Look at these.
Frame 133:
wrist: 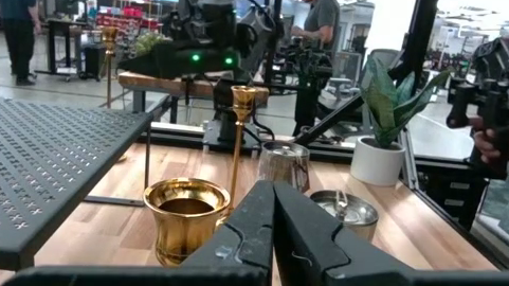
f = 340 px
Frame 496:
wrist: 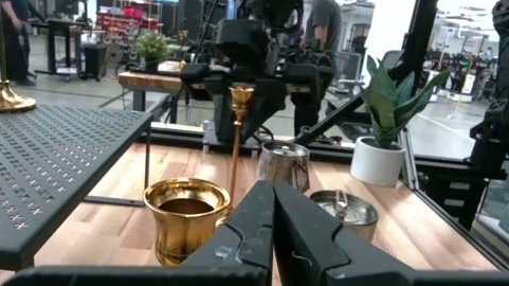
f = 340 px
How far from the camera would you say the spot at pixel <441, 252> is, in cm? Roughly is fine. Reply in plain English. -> The spot at pixel <441, 252> lies at roughly 49 cm from the camera.
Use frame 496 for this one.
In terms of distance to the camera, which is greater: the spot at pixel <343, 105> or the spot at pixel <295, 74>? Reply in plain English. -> Given the spot at pixel <343, 105> and the spot at pixel <295, 74>, the farther one from the lens is the spot at pixel <343, 105>.
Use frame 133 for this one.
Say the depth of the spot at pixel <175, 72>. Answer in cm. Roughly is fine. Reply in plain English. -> From the look of it, the spot at pixel <175, 72> is 55 cm from the camera.
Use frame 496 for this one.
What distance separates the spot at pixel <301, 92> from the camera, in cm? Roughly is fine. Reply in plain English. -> The range from the camera to the spot at pixel <301, 92> is 44 cm.
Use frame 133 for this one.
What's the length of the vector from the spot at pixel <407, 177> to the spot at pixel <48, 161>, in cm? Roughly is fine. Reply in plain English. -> The 3D distance between the spot at pixel <407, 177> and the spot at pixel <48, 161> comes to 65 cm.
